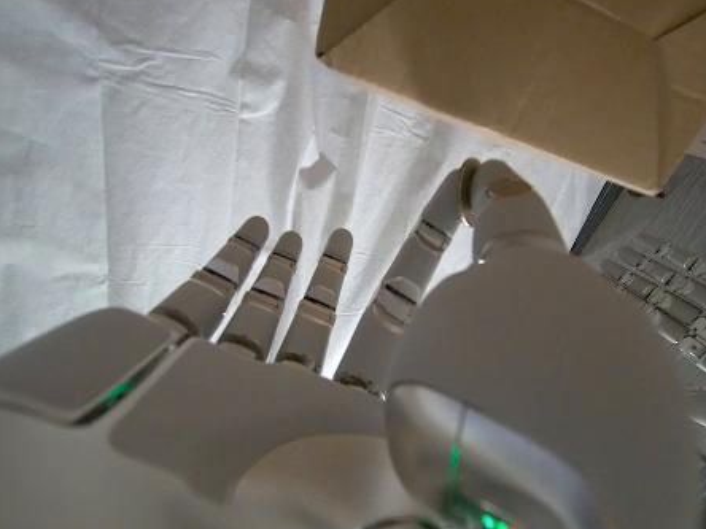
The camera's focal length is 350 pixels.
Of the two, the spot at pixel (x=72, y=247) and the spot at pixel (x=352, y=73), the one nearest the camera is the spot at pixel (x=352, y=73).
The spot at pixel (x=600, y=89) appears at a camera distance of 5.2 inches.
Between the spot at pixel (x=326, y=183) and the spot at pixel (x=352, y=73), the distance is 20.6 inches.
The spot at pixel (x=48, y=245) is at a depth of 21.0 inches.
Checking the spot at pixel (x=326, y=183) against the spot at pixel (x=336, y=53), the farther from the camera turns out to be the spot at pixel (x=326, y=183).
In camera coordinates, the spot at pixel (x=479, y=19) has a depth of 4.9 inches.
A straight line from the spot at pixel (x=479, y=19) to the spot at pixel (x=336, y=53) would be 2.0 inches long.
